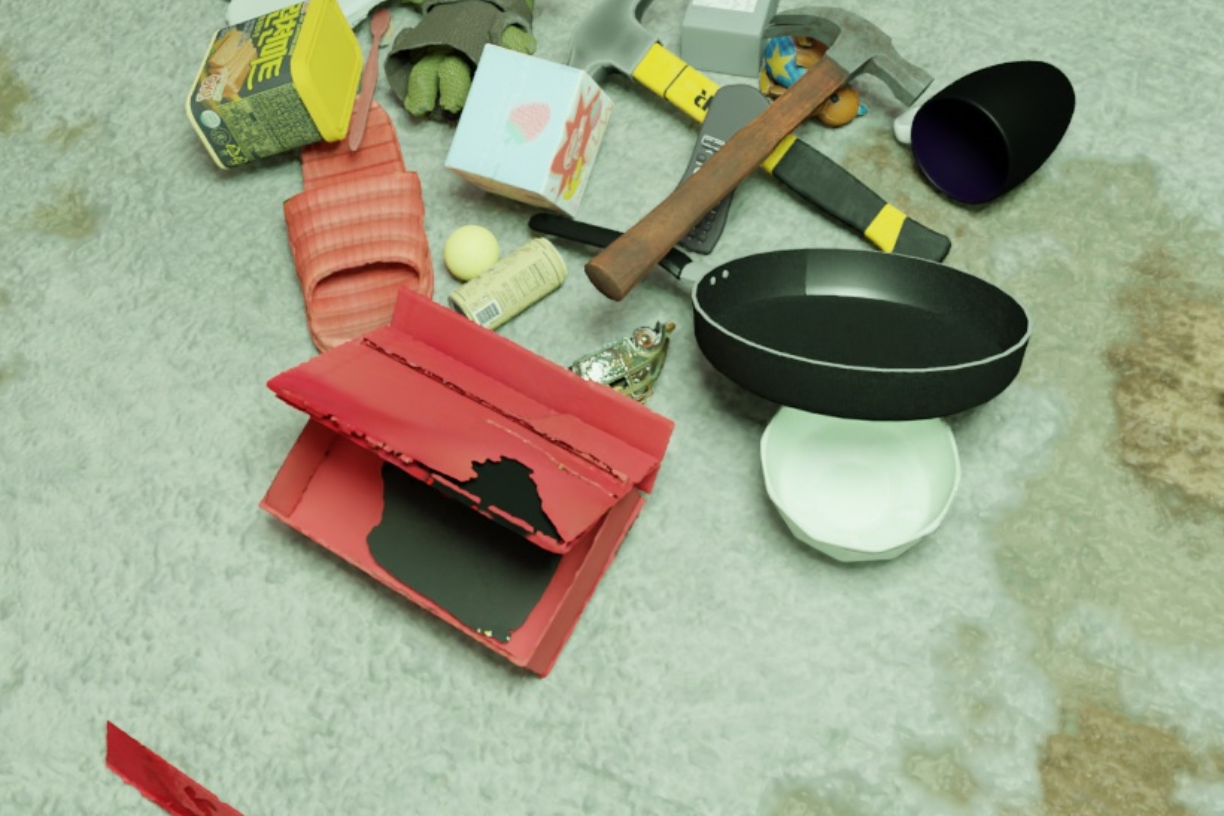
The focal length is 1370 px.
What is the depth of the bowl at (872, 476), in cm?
83.7
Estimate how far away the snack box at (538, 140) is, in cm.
98.1
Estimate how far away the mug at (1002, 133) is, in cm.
97.7
